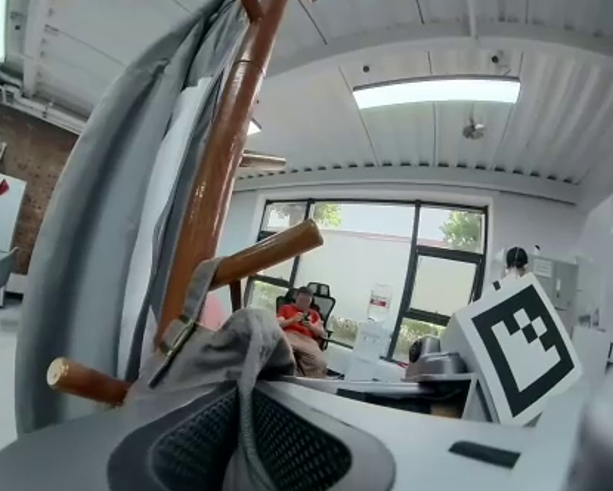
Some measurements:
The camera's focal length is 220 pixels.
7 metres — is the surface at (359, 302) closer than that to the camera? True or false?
true
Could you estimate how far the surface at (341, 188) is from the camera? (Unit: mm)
3365 millimetres
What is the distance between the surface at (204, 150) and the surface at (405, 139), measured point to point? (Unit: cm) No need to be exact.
285 centimetres
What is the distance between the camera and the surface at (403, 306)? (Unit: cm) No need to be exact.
293 centimetres
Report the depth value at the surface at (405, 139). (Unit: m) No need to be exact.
2.48 metres
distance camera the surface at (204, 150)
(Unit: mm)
158 millimetres
